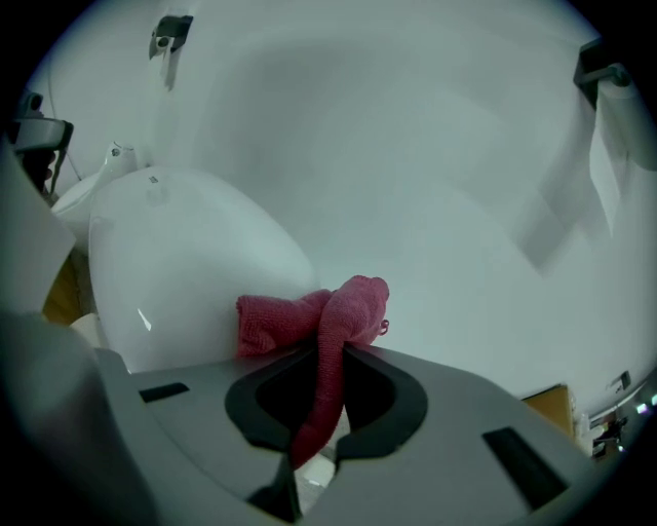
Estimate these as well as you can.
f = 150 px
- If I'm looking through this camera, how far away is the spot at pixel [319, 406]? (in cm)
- About 8.2 cm
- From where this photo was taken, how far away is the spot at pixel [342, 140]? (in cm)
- About 19.4 cm
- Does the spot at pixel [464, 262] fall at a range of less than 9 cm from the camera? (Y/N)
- N
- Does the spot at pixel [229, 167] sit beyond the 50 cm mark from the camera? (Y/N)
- N
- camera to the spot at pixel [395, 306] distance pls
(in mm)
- About 304 mm
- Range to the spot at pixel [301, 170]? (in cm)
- About 24.7 cm
